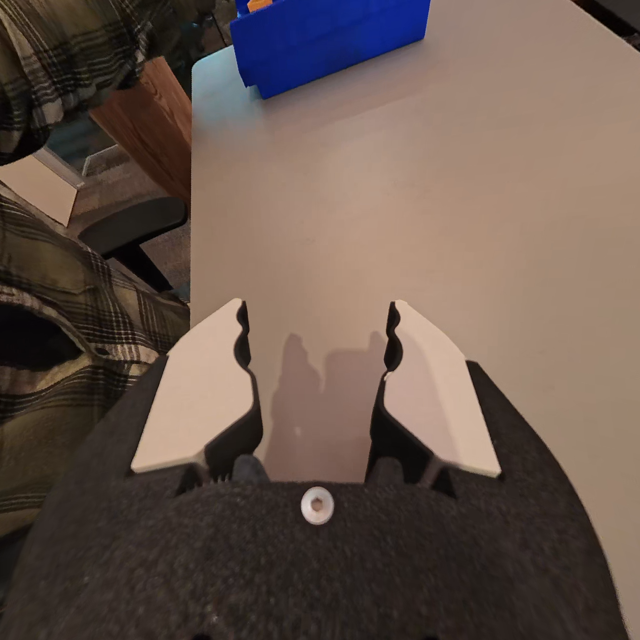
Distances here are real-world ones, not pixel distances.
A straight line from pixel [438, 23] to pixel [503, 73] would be 16.6 cm long.
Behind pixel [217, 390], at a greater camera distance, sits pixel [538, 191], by 19.9 cm.
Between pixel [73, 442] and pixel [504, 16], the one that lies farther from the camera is pixel [504, 16].
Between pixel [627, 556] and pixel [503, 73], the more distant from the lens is pixel [503, 73].
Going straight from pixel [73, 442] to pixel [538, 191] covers 50.9 cm.
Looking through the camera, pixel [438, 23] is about 41.5 cm away.
